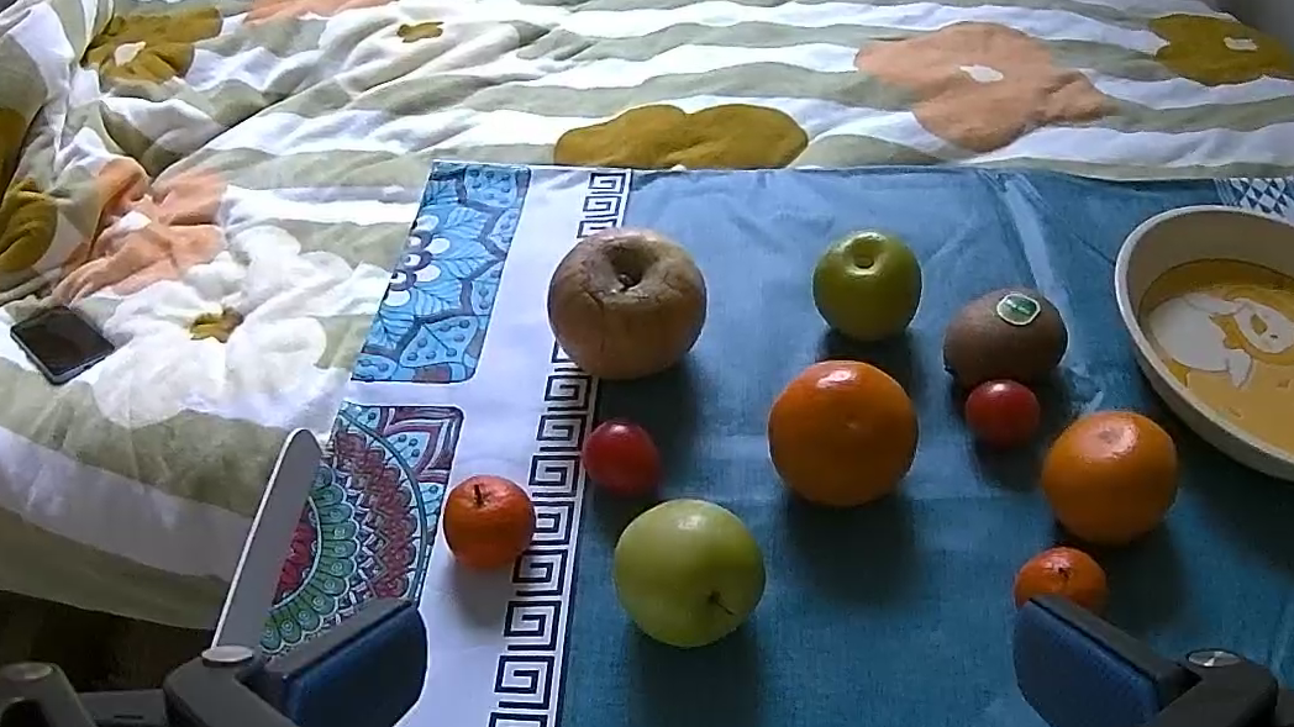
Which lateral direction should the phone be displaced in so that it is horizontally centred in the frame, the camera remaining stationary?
right
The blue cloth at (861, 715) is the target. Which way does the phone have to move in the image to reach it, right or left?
right
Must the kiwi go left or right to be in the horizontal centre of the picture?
left
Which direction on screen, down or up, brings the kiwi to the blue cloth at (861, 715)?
down
